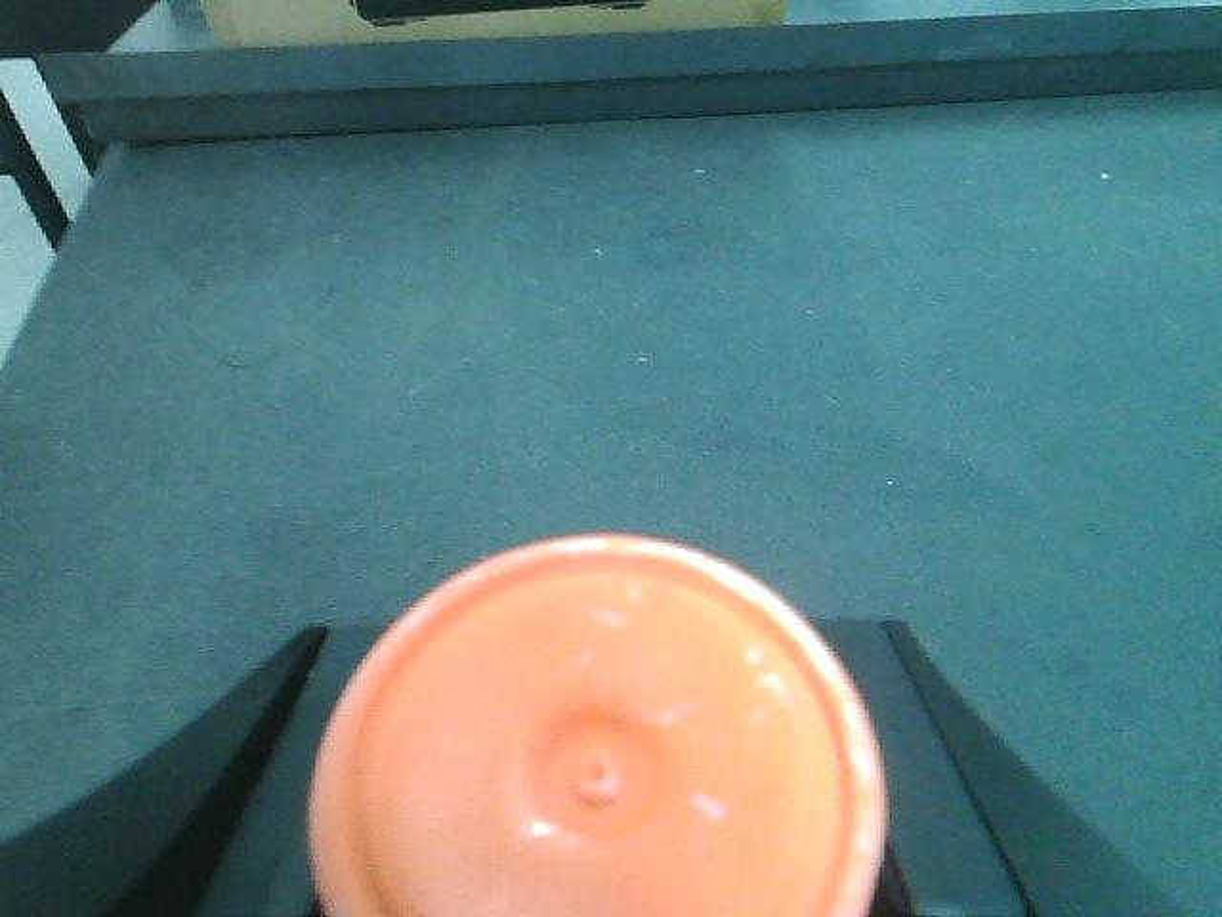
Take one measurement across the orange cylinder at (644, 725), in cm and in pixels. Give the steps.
Real span: about 4.8 cm
Edges: (329, 725), (869, 725)
Apparent span = 869 - 329 = 540 px
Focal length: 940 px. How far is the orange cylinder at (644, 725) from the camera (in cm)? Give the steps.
Distance = focal length * real span / apparent span = 940 * 4.8 / 540 = 8.4 cm
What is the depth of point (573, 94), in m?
0.767
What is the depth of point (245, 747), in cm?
9.0
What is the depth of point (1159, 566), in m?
0.496
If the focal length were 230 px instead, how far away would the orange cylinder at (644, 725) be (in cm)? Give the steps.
Distance = focal length * real span / apparent span = 230 * 4.8 / 540 = 2.0 cm
